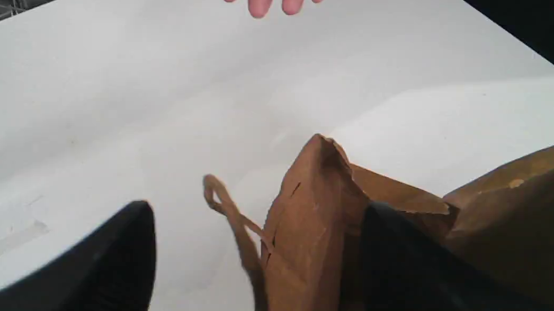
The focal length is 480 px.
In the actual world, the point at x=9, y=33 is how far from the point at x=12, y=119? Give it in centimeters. around 22.1 centimeters
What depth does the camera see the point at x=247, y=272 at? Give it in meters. around 0.487 meters
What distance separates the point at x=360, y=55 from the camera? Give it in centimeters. around 63.8 centimeters
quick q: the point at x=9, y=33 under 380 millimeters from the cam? no
